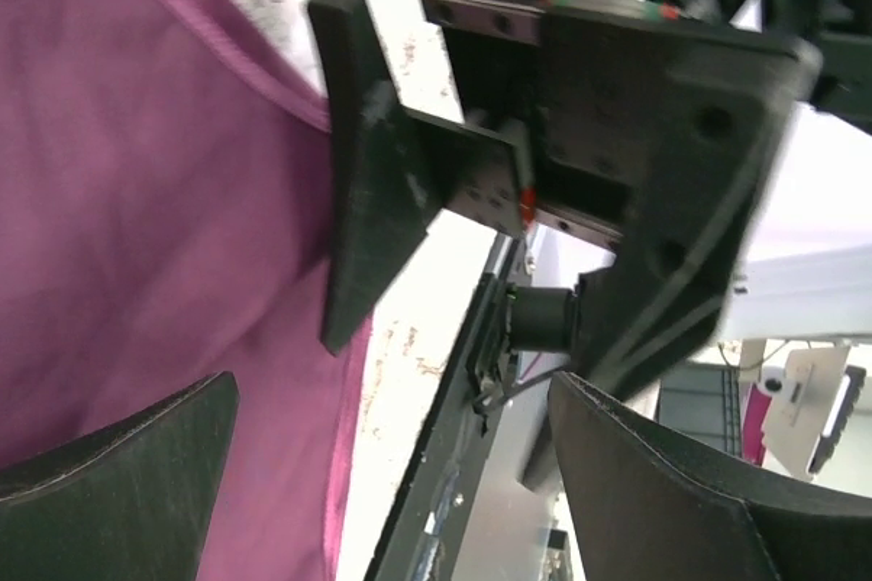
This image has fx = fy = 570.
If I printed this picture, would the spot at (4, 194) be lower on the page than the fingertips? no
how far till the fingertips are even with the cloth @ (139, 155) approx. 6.5 cm
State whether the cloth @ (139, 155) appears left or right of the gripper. left
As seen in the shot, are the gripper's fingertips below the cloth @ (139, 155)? yes
